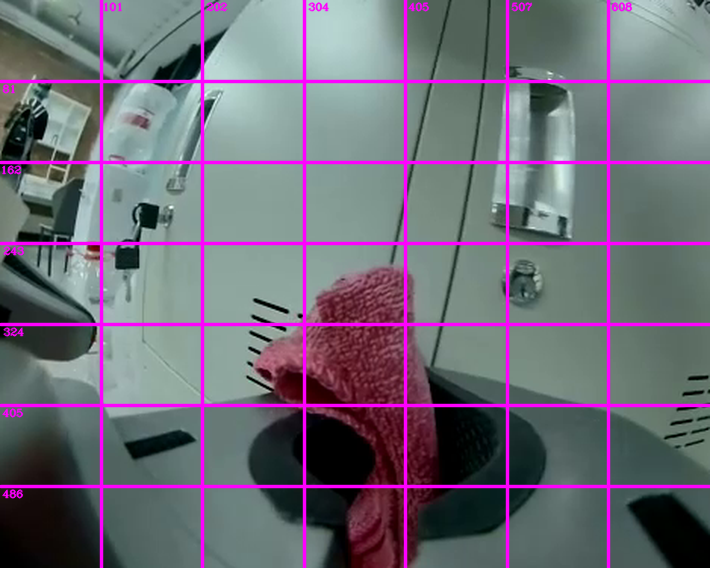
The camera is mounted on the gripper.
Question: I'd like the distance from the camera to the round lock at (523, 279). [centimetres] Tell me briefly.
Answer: It's about 9.4 centimetres away.

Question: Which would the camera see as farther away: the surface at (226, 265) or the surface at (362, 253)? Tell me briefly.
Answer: Probably the surface at (226, 265).

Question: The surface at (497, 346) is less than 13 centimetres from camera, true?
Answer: yes

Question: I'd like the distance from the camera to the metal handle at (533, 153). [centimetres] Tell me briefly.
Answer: About 8.5 centimetres from the camera.

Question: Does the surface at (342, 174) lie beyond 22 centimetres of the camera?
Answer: no

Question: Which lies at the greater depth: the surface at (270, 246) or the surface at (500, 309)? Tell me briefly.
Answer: The surface at (270, 246) is further.

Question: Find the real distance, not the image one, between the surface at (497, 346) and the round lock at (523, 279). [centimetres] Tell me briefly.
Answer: Somewhere around 3.7 centimetres.

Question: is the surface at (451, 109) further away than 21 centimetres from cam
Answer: no

